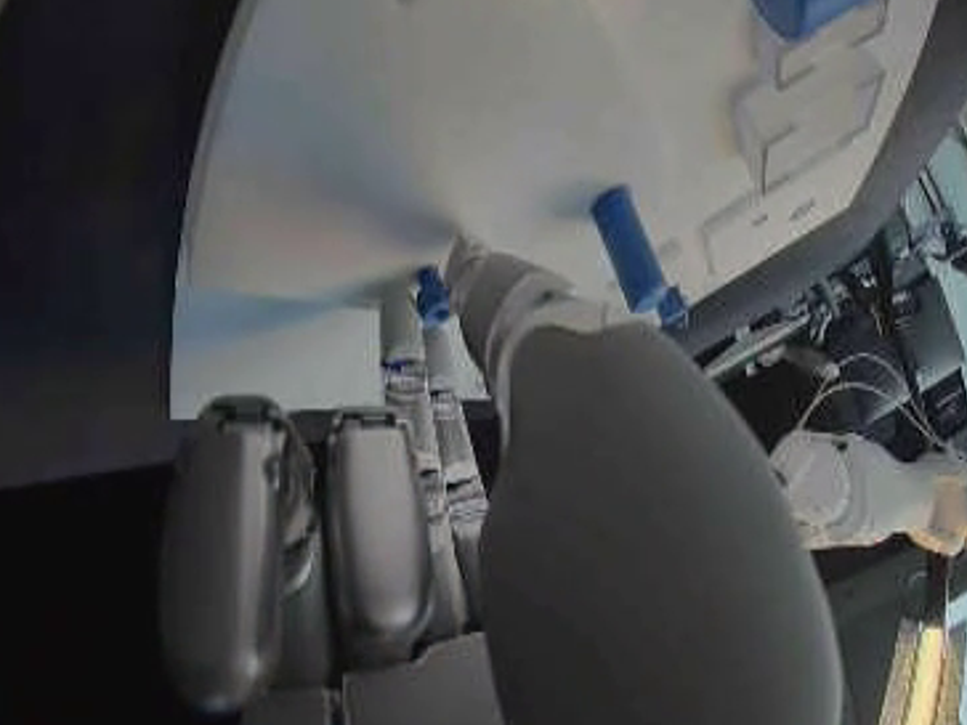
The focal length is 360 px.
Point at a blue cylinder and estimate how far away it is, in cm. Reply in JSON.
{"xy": [633, 258], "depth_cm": 12.0}
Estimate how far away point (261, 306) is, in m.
0.108
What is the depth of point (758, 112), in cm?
10.9
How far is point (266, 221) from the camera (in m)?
0.080
